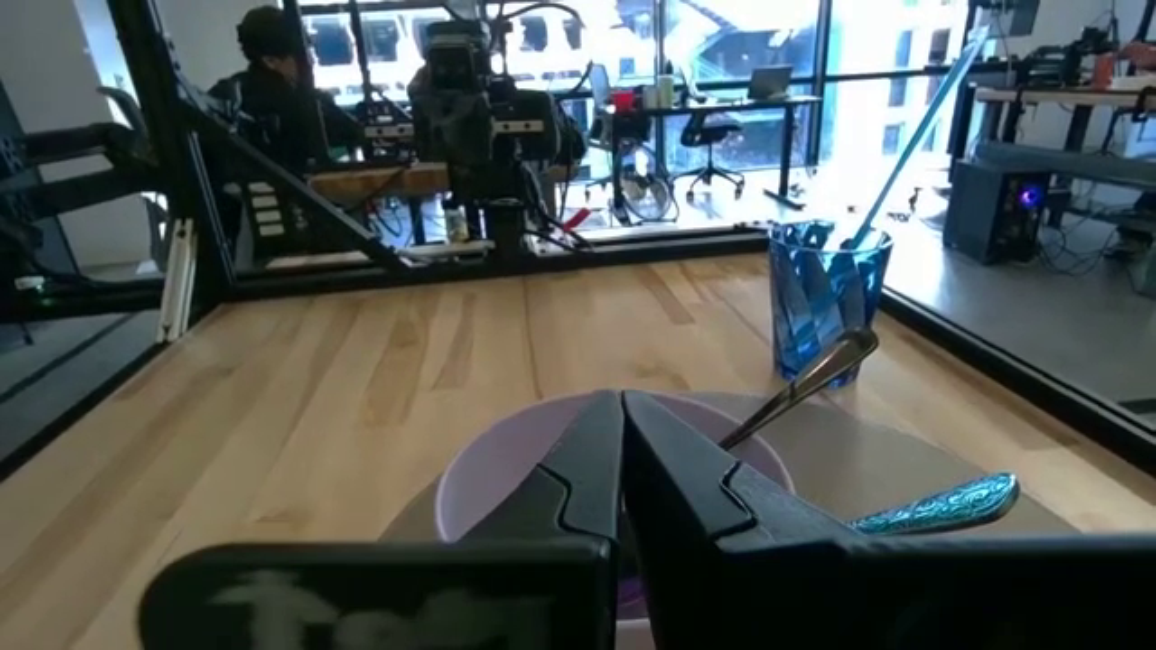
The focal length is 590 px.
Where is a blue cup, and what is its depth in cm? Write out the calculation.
Pixel: (824, 271)
Edges: (772, 300), (878, 300)
Span in the image = 878 - 772 = 106 px
Actual span ≈ 7.4 cm
Distance from the camera = focal length × actual span / span in the image = 590 × 7.4 / 106 = 41.2 cm
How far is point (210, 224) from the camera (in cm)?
68.5
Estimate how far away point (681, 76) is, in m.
4.390
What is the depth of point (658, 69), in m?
4.355
